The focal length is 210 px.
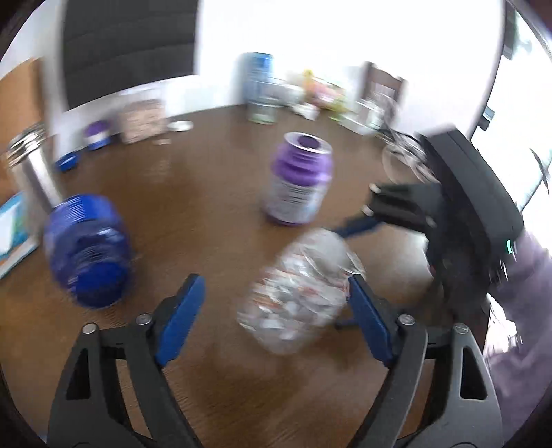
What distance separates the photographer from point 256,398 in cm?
12.9

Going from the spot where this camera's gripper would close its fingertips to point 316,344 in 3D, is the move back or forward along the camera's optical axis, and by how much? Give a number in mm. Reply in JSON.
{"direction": "forward", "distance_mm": 40}

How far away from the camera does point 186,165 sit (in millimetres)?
315

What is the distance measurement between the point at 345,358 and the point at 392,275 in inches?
5.44

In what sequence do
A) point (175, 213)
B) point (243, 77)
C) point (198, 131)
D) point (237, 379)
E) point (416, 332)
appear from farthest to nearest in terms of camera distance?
point (243, 77) > point (198, 131) > point (175, 213) > point (237, 379) > point (416, 332)

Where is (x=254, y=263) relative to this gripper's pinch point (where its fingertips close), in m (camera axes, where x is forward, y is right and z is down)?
(0.092, -0.020, 0.008)

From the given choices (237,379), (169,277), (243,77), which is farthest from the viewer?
(243,77)

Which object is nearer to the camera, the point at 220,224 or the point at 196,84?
the point at 220,224

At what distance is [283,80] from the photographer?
1.862ft

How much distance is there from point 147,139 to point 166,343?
43.5 cm

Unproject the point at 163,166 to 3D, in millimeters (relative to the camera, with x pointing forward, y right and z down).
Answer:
(304, -179, -91)

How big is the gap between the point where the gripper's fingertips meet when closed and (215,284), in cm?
9.2

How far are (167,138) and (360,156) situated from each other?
430 mm

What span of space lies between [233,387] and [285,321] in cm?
7.6

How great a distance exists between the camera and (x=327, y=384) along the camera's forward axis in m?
0.143

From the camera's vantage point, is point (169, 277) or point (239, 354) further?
point (169, 277)

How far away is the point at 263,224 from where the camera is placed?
0.261 meters

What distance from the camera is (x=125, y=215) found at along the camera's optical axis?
228mm

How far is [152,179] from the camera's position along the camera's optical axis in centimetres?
28.0

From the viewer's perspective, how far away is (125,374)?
11.3 cm

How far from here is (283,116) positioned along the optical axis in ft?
1.743

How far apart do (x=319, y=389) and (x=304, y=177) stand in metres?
0.204

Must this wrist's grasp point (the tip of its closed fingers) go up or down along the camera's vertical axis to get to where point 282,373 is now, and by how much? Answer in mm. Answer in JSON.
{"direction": "down", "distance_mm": 92}

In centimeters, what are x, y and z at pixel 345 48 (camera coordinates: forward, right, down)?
(55.7, 26.8, -64.9)

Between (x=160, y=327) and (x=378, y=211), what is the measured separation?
20.0cm

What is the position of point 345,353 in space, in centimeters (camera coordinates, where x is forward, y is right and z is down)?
(16.6, 6.8, 12.4)
